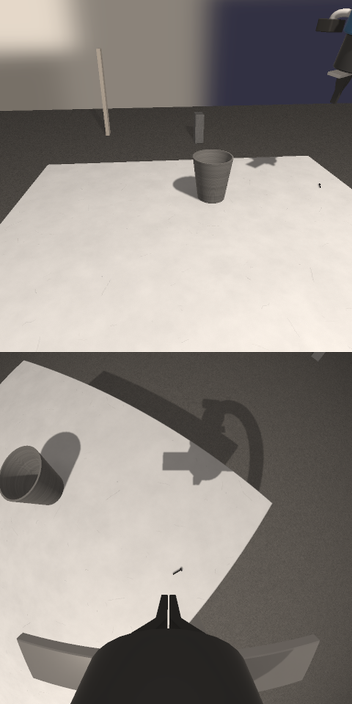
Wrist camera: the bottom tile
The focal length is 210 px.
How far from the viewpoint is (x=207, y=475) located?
1.147 ft

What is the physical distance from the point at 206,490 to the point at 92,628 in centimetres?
31.3

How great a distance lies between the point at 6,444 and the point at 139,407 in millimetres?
1043

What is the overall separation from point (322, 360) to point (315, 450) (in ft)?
4.777

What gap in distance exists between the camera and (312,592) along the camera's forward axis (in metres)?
1.143

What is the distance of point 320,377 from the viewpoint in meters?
1.339

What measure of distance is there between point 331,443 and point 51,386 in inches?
72.56

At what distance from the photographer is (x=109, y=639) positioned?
0.315 m

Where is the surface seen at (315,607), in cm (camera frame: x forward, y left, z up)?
(113.6, -97.2, -54.2)

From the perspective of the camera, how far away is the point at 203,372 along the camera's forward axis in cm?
123.5

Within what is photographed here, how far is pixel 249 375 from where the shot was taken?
1.260 meters

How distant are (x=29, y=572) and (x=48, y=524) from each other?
0.336 feet

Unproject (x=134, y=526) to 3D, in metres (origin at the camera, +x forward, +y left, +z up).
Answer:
(0.335, 0.068, 0.003)

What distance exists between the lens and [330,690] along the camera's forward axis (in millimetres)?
1088

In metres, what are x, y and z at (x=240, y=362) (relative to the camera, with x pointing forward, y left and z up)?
(1.271, -0.559, 1.353)

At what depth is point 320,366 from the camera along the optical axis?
136.5cm

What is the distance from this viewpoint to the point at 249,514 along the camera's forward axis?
0.348 m
